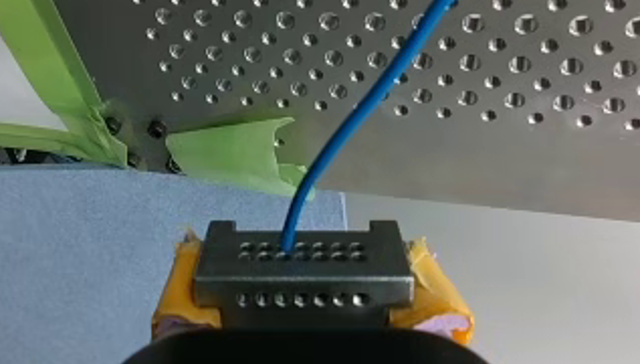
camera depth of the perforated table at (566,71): 26 cm.
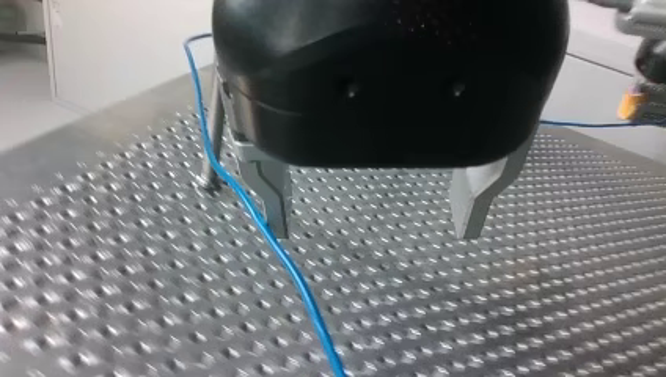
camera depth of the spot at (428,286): 34 cm.
